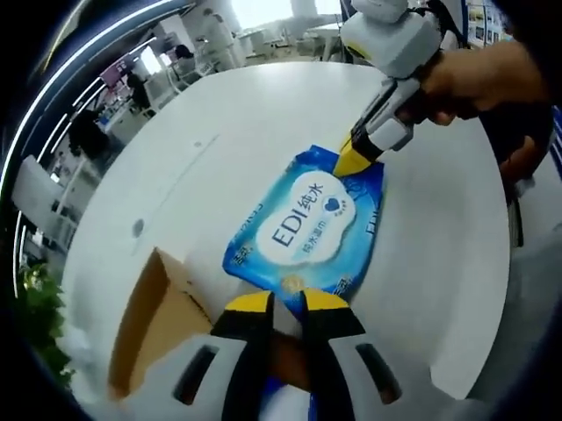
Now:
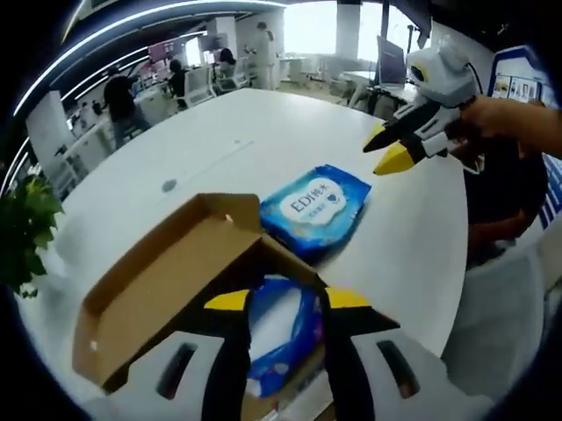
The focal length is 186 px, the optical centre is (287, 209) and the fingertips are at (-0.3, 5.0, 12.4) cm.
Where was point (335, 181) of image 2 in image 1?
[330, 172]
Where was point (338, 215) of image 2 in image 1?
[348, 232]
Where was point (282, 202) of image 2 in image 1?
[258, 235]
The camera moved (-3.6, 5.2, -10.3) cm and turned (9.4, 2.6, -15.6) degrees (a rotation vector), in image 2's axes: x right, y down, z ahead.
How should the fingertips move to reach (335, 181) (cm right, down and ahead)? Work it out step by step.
In image 1: (330, 172)
Lens distortion: small
Corrected for the turn = (330, 172) rotated by (-9.4, -2.6, 15.6) degrees = (325, 214)
Shift in y = 214 − 181 = 33 px
Pixels from centre = 214 − 209 = 5 px
Depth = (focal length × move down − pixels from centre × move ahead) ÷ shift = (186 × 5.2 − 5 × (-10.3)) ÷ 33 = (967.2 − (-51.5)) ÷ 33 = 1018.7 ÷ 33 = 30.9 cm
Right of the camera ≈ 8.3 cm
Down from the camera ≈ -4.8 cm
Offset = (right, down, depth) − fingertips = (8.3, -4.8, 30.9) − (-0.3, 5.0, 12.4) = (8.6, -9.8, 18.5) cm
Between the fingers? no
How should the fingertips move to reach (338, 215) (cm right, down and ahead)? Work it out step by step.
In image 1: (348, 232)
Lens distortion: small
Corrected for the turn = (348, 232) rotated by (-9.4, -2.6, 15.6) degrees = (328, 278)
Shift in y = 278 − 215 = 63 px
Pixels from centre = 278 − 209 = 69 px
Depth = (focal length × move down − pixels from centre × move ahead) ÷ shift = (186 × 5.2 − 69 × (-10.3)) ÷ 63 = (967.2 − (-710.7)) ÷ 63 = 1677.9 ÷ 63 = 26.6 cm
Right of the camera ≈ 7.5 cm
Down from the camera ≈ 0.9 cm
Offset = (right, down, depth) − fingertips = (7.5, 0.9, 26.6) − (-0.3, 5.0, 12.4) = (7.8, -4.1, 14.2) cm
Between the fingers? no
